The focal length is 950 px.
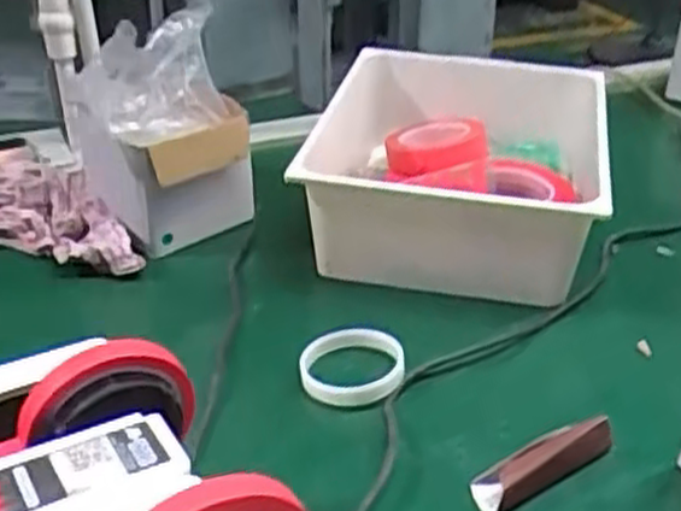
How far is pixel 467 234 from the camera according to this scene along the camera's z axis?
85.3 centimetres

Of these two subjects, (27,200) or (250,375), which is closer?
(250,375)

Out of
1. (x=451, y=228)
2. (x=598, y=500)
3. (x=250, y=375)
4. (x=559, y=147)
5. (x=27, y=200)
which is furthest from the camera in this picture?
(x=559, y=147)

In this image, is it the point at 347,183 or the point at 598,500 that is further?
the point at 347,183

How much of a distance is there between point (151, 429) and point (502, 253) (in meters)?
0.438

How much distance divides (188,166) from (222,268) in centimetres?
14.1

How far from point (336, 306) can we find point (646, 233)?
1.286 feet

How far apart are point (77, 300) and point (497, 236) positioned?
0.438 m

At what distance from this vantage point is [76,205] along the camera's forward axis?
36.57 inches

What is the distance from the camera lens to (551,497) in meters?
0.669

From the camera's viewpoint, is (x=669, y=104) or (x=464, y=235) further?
(x=669, y=104)

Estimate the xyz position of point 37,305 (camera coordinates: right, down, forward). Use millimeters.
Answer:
(-327, 54, 1041)

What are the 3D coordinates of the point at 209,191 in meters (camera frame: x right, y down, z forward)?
(-0.134, -0.066, 0.979)

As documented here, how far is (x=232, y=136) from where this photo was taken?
96.2 cm

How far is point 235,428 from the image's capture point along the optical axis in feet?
2.337

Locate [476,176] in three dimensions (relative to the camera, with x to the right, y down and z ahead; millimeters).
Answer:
(137, -80, 954)

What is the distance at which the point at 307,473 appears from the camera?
27.35 inches

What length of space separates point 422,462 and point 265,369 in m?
0.145

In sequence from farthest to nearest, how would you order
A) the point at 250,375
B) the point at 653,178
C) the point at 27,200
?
the point at 653,178
the point at 27,200
the point at 250,375

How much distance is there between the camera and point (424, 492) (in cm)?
66.5

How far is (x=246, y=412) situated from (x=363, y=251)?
20.2cm

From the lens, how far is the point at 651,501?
0.655 meters

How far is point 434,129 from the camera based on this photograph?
1107mm
